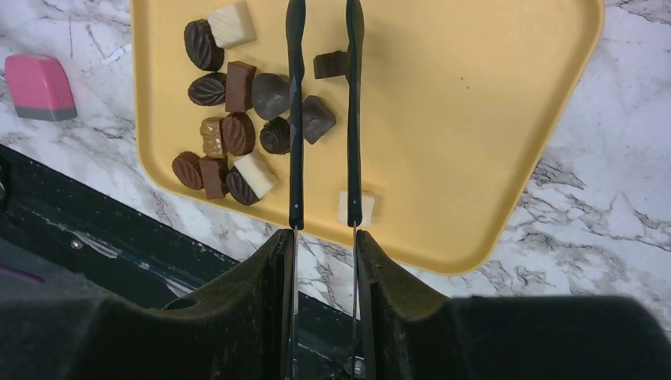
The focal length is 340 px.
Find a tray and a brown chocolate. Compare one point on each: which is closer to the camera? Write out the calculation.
Tray: pixel (474, 63), depth ≈ 22.5 cm
Brown chocolate: pixel (187, 161), depth ≈ 28.9 cm
Depths: 22.5 < 28.9
Closer: tray
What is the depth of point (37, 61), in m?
0.277
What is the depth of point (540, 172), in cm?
24.7
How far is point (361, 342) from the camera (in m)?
0.346
